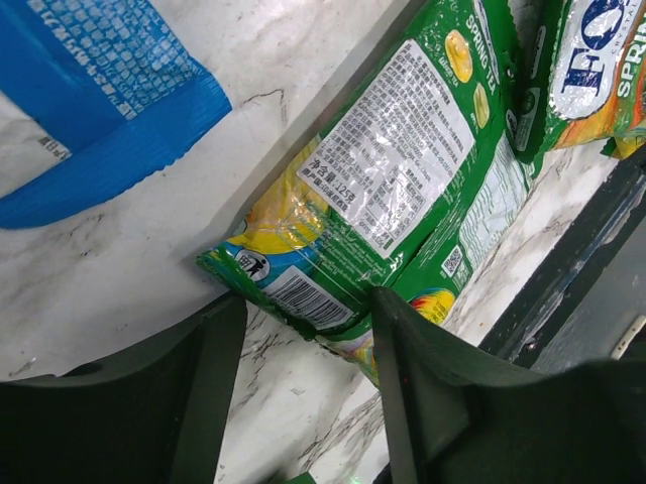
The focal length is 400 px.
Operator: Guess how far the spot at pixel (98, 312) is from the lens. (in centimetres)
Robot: Roughly 12.3 centimetres.
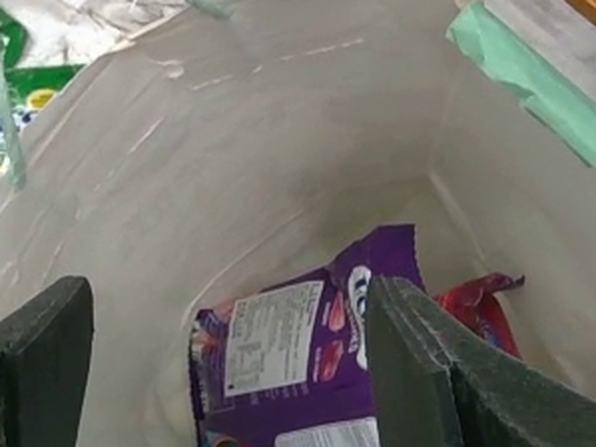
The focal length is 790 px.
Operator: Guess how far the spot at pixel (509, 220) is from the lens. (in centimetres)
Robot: Roughly 35.3 centimetres.
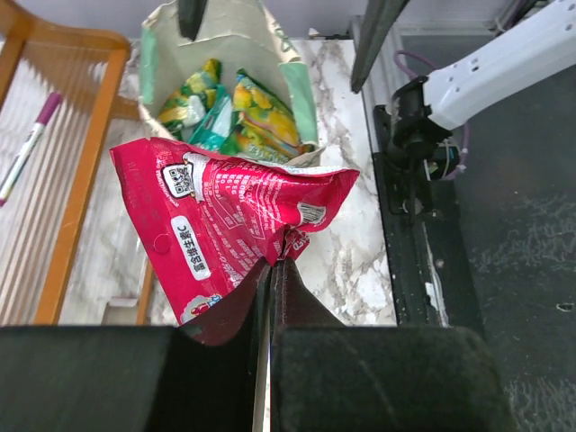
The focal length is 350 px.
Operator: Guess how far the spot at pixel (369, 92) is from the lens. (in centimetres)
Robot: Roughly 62.3 centimetres.
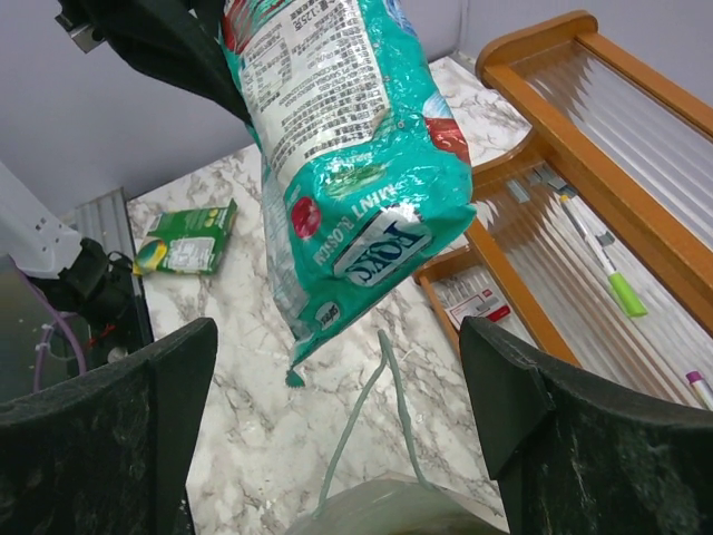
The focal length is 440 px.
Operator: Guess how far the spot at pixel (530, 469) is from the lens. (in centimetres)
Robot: Roughly 9.1 centimetres.
